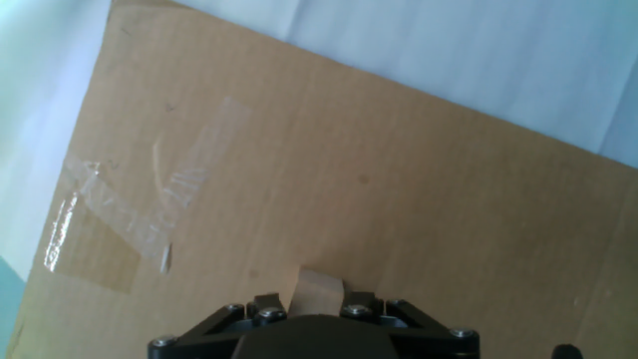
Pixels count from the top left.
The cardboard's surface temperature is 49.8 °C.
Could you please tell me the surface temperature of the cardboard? The cardboard's surface temperature is 49.8 °C.
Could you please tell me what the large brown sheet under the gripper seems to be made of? It seems to be made of cardboard.
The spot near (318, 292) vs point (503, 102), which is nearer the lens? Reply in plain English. The spot near (318, 292) is closer.
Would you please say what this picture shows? A black gripper is seen over a brown cardboard sheet with clear tape on its left side, lying on a pale bluish-white surface.
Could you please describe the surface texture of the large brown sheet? Faint parallel ridges
